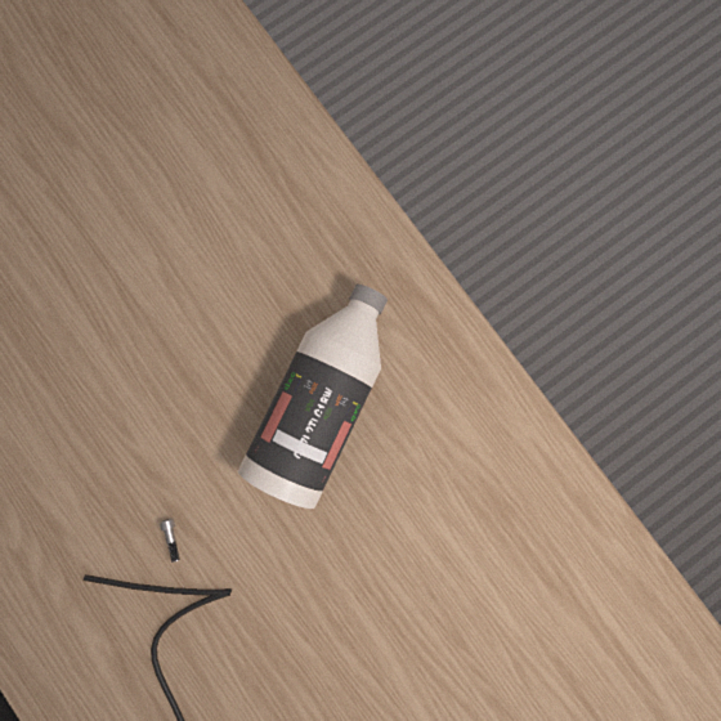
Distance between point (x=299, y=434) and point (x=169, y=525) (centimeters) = 15cm
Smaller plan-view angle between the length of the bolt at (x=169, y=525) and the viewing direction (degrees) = 17°
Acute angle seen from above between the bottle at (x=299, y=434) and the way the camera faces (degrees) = 24°
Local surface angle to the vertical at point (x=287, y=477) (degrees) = 79°
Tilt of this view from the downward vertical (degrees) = 6°
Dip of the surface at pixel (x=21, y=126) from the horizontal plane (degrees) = 0°
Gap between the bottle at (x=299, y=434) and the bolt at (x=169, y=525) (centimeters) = 8cm
